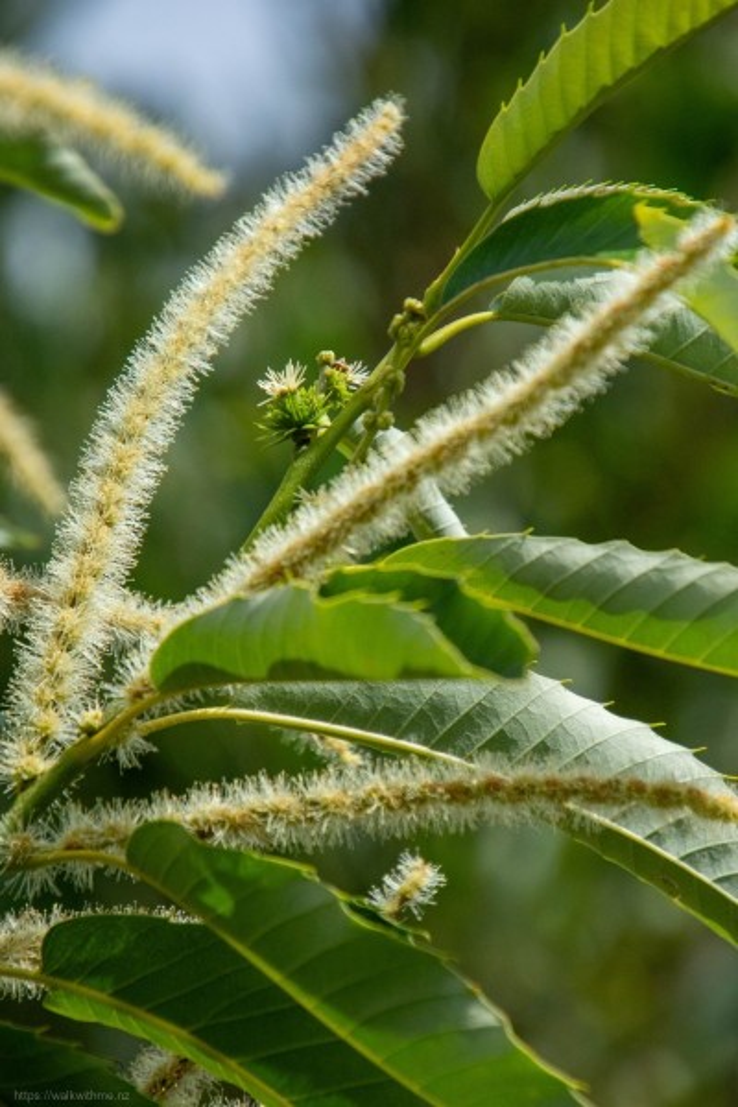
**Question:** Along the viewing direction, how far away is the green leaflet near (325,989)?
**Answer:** About 0.546 m

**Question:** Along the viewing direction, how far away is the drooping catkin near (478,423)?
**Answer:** About 0.544 m

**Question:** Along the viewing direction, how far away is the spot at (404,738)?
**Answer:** About 0.613 m

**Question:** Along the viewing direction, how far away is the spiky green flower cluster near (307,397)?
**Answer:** About 0.690 m

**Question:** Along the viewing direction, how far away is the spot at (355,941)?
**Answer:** About 0.541 m

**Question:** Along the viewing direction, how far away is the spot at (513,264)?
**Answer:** About 0.650 m

